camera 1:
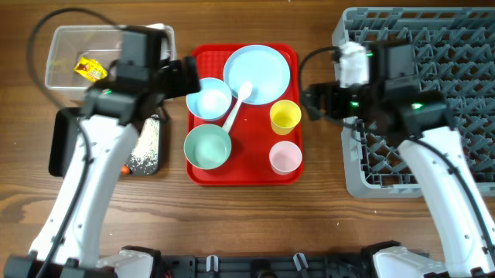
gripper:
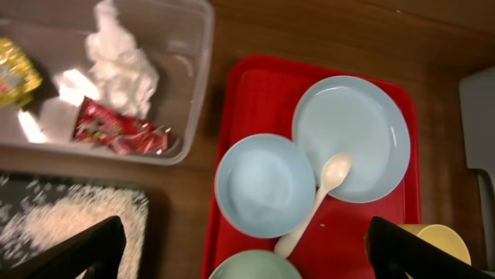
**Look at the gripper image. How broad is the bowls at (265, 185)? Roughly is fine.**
approx. 12 cm

